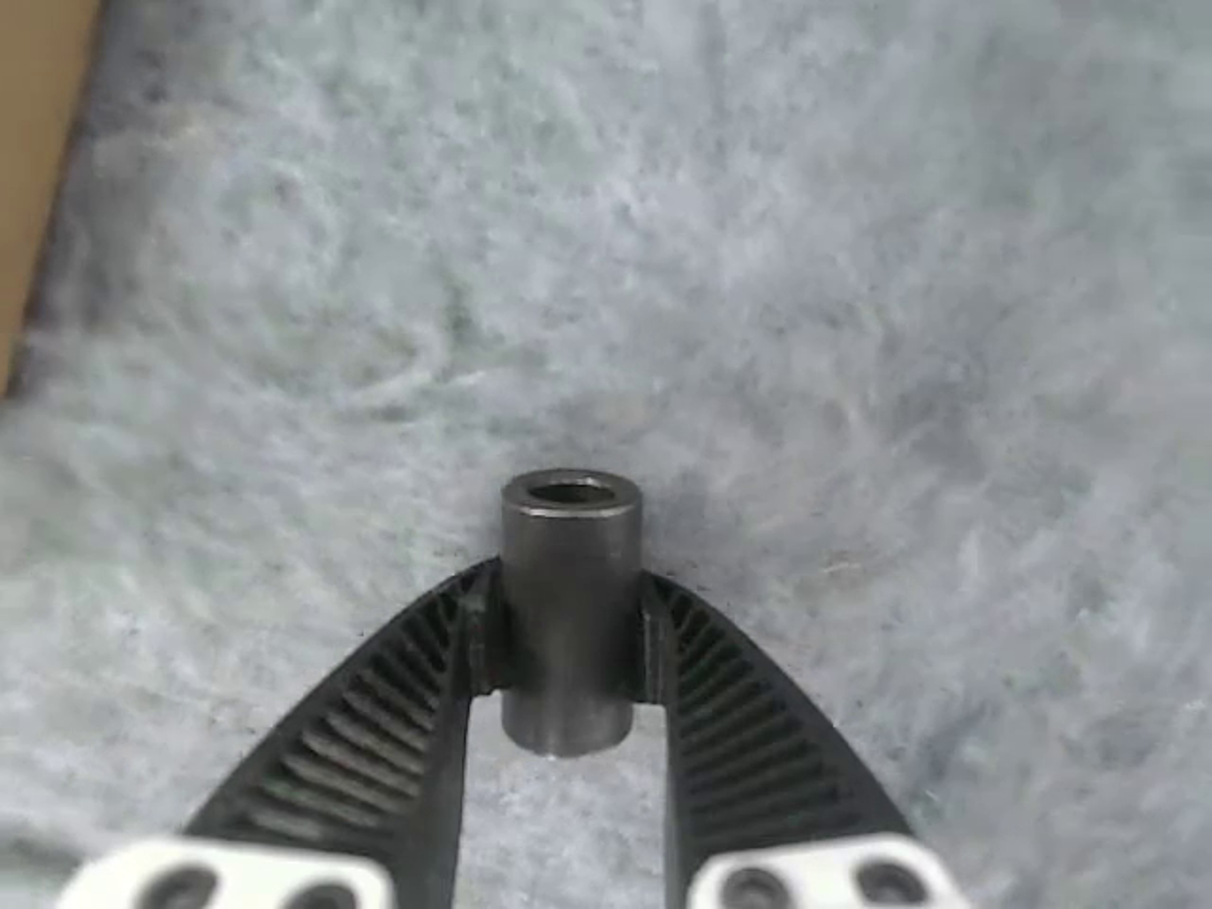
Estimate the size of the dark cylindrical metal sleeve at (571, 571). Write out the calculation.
Actual size ≈ 3.9 cm
Opposite edges: (571, 470), (571, 754)
Apparent size = 754 - 470 = 284 px
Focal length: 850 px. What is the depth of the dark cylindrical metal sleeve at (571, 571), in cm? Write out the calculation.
Distance from the camera = focal length · actual size / apparent size = 850 · 3.9 / 284 = 11.7 cm
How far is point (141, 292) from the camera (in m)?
0.120
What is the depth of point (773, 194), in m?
0.120
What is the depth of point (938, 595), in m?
0.132
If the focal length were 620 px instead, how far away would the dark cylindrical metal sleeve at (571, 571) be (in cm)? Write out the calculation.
Distance from the camera = focal length · actual size / apparent size = 620 · 3.9 / 284 = 8.5 cm
